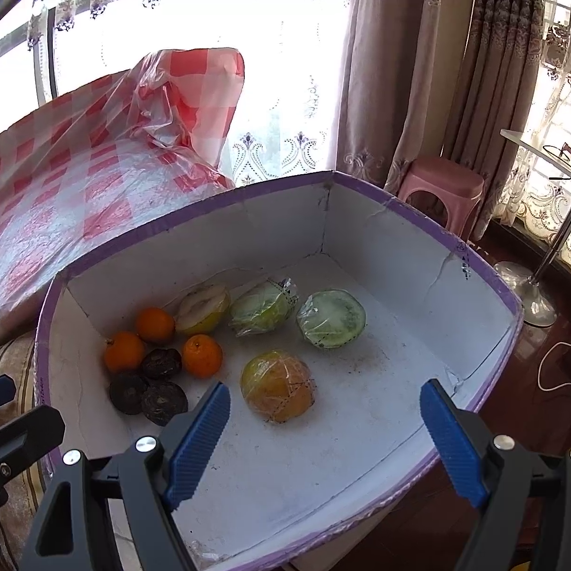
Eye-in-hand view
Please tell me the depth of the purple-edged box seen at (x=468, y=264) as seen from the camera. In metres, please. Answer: It's about 0.221 m away.
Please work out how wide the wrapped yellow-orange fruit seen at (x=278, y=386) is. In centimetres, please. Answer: Something like 5.8 cm.
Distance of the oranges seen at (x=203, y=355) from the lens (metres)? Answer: Looks like 0.227 m.
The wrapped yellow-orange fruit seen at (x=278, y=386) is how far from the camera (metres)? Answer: About 0.217 m from the camera.
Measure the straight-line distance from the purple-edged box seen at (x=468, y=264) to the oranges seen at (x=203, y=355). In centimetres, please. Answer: Approximately 23.6 cm.
